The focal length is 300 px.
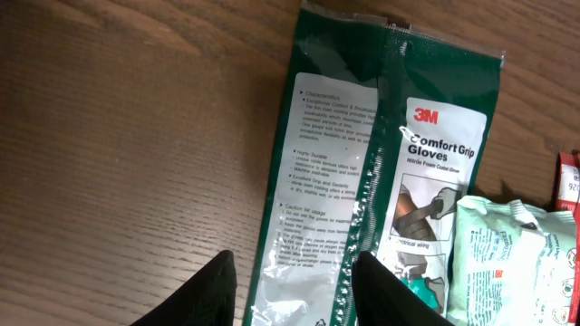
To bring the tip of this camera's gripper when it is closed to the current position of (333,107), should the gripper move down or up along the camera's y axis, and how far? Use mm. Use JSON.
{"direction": "up", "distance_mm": 67}

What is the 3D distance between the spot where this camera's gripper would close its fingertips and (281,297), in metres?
0.102

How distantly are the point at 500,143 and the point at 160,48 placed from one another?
23.3 centimetres

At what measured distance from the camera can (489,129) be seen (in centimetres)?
20.1

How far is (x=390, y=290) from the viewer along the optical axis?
67 millimetres

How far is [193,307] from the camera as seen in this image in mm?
60

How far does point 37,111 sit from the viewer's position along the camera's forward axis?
0.172 metres

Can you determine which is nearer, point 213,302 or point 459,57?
point 213,302

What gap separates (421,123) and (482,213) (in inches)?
2.81

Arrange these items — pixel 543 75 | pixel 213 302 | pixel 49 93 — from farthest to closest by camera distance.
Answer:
pixel 543 75 > pixel 49 93 > pixel 213 302

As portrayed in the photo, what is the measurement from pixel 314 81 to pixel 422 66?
70 mm

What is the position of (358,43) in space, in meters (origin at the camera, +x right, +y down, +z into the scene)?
(0.041, -0.074, 0.181)

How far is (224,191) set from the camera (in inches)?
7.30

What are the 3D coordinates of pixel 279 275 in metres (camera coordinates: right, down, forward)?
(-0.008, 0.070, 0.183)

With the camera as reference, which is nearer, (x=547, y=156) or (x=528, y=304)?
(x=528, y=304)

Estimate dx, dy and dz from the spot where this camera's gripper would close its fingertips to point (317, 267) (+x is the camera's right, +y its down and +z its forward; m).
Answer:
(0.017, 0.031, 0.089)

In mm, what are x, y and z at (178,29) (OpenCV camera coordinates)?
(-69, -82, 178)

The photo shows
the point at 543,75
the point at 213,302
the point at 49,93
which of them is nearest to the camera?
the point at 213,302

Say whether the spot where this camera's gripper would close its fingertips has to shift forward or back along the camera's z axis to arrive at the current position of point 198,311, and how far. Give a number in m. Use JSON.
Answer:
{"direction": "back", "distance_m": 0.033}

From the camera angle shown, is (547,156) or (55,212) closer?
(55,212)

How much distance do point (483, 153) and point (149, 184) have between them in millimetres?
222

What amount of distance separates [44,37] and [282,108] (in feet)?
0.475

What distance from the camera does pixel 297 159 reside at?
0.585 ft

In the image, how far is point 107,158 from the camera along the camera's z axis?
0.582 ft

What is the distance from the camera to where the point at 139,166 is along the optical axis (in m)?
0.180

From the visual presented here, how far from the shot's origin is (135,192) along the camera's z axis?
0.591 feet

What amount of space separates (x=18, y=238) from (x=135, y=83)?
0.116m
